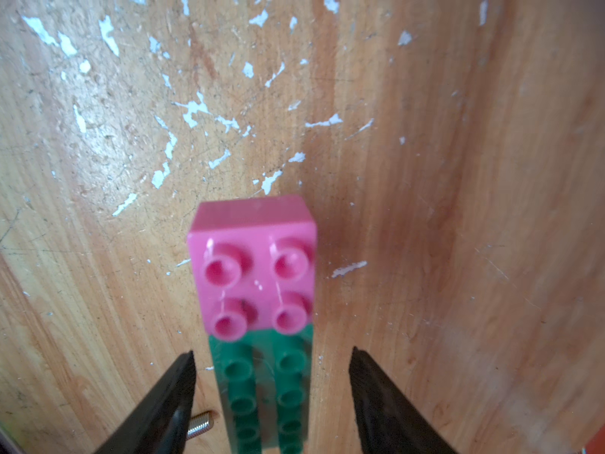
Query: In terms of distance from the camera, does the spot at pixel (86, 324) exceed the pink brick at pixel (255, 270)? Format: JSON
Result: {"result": true}
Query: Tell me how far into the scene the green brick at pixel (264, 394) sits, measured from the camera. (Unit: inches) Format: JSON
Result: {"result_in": 3.3}
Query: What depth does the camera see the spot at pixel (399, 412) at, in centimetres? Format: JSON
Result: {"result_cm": 7.0}
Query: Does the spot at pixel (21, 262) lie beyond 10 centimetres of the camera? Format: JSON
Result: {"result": true}
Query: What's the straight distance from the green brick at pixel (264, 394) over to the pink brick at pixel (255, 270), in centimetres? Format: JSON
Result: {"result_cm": 4.4}
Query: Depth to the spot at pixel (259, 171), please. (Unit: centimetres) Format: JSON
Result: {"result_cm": 15.2}
